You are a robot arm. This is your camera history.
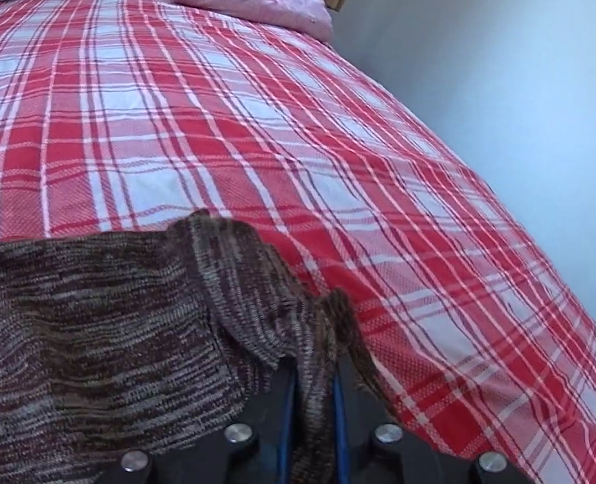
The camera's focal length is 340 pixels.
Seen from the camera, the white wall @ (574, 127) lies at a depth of 972 mm.
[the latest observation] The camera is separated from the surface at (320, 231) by 273 mm.
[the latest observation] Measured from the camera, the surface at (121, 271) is 144 mm away.
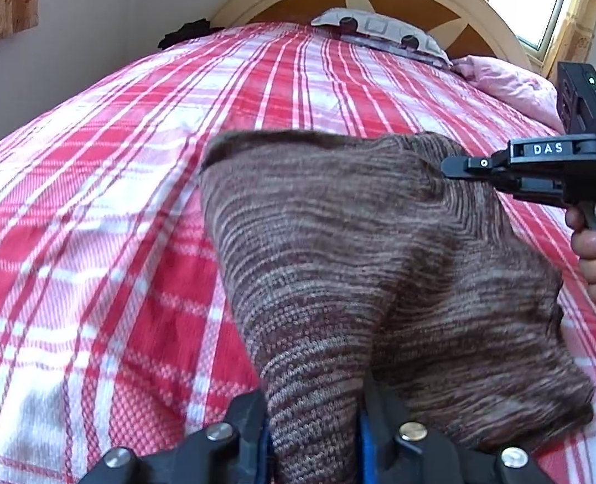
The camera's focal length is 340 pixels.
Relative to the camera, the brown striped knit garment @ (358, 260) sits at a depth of 139 mm.
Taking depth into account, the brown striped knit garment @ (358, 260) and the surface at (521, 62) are 2000 mm apart.
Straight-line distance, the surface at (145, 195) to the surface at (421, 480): 214 mm.
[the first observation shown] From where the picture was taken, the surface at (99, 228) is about 188 mm away.
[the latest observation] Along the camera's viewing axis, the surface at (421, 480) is 54 mm out.
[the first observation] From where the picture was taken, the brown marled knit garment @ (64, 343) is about 107 mm away.
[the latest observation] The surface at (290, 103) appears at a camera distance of 421 mm.
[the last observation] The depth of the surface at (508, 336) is 134 mm.
